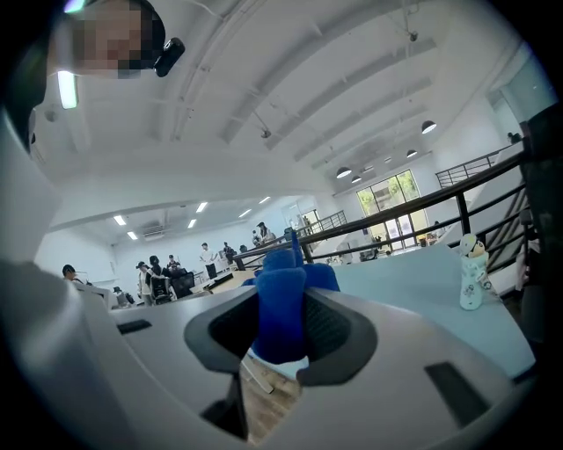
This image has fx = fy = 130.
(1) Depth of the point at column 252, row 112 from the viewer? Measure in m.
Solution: 2.26 m
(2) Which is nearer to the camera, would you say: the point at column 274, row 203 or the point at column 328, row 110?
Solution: the point at column 328, row 110
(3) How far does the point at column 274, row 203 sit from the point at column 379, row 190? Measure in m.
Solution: 5.55 m
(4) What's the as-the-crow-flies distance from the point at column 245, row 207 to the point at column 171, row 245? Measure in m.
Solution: 3.78 m
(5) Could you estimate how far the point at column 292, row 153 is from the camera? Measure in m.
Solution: 4.84 m
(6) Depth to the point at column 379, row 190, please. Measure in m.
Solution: 5.83 m
